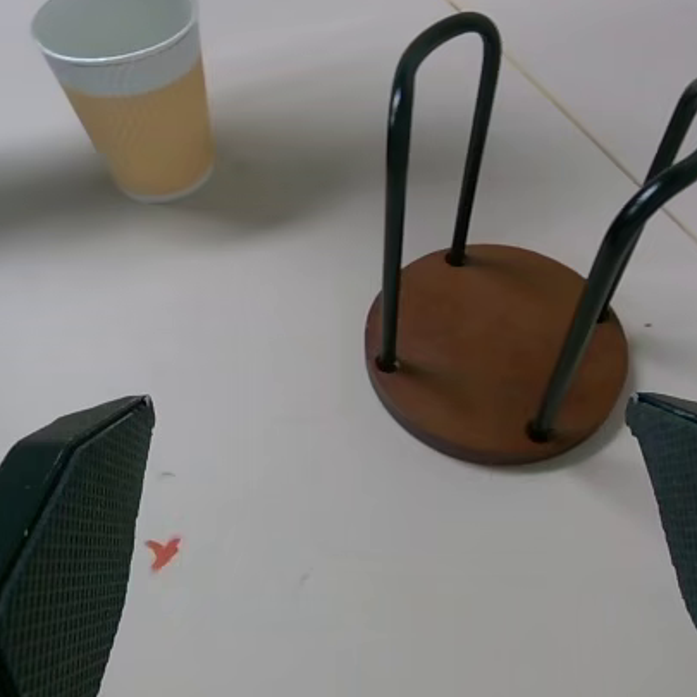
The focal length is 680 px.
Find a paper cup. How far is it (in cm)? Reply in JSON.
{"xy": [117, 37], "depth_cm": 33.0}
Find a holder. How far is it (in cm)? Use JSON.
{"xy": [496, 381], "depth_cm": 26.5}
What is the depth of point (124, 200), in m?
0.35
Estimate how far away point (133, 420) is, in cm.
9.4
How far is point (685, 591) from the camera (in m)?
0.09
